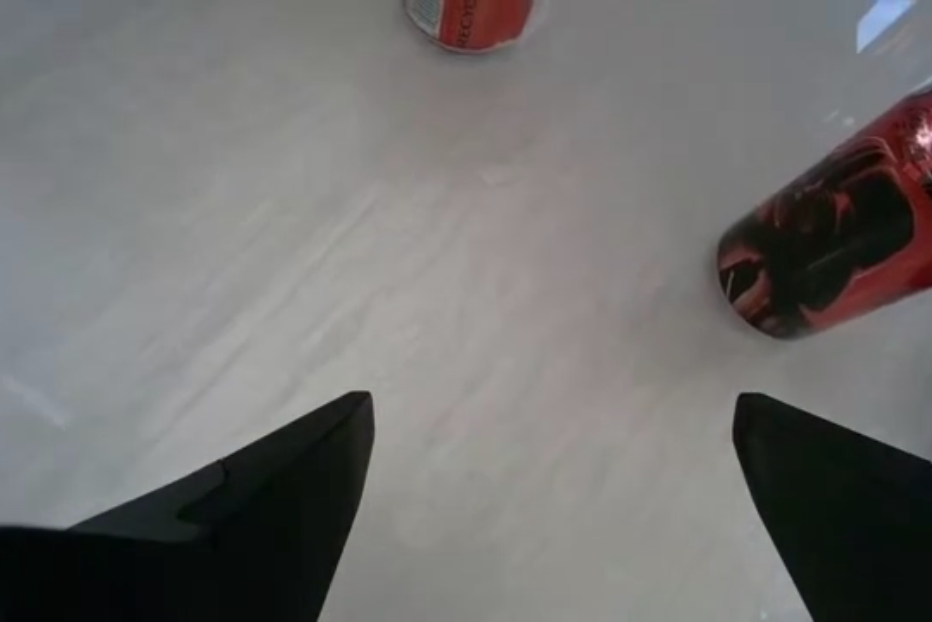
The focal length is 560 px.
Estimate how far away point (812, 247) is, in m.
0.221
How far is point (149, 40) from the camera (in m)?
0.238
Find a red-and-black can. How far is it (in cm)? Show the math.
Location: (875, 206)
Endpoints: (861, 129), (922, 289)
Size in the image = √((922 - 861)² + (289 - 129)²) = 171 px
Actual size ≈ 6.1 cm
Depth = focal length × actual size / size in the image = 560 × 6.1 / 171 = 20.0 cm
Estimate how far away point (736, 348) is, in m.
0.268
